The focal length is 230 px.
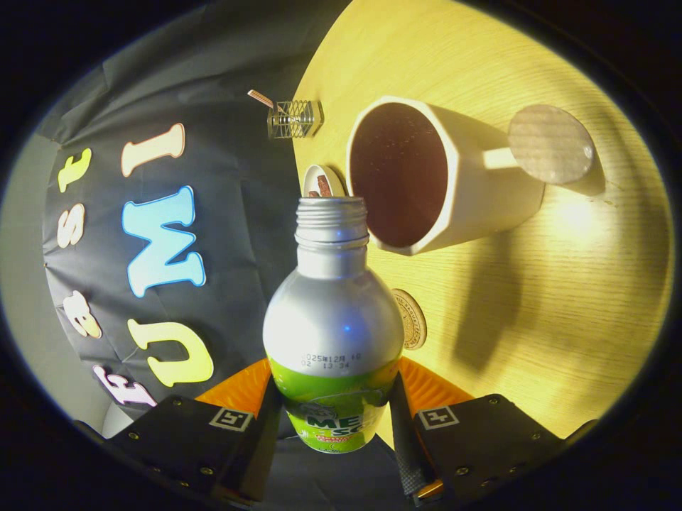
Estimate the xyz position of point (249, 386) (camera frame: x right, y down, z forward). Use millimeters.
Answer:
(-46, 75, 92)

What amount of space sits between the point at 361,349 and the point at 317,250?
4.4 centimetres

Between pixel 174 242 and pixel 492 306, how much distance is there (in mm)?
770

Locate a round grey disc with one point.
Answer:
[550,144]

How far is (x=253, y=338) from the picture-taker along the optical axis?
656mm

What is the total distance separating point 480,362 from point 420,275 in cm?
13.7

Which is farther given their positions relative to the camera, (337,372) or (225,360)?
(225,360)

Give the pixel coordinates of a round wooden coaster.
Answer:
(411, 319)

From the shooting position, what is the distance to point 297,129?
1.495 ft

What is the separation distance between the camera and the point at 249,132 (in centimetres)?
63.8

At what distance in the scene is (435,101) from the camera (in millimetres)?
181

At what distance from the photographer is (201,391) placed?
1.932 ft

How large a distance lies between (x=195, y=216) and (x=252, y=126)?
1.308ft

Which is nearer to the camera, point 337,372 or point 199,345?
point 337,372

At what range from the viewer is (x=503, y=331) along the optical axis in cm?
16.4

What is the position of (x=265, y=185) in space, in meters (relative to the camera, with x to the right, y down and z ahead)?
(-0.232, -0.250, 0.664)

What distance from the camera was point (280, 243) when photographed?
681 mm

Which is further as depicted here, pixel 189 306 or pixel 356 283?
pixel 189 306

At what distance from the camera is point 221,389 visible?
8.5 centimetres

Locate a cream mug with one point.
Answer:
(443, 177)

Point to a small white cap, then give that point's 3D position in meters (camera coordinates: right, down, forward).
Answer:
[322, 181], at (-0.035, -0.167, 0.434)
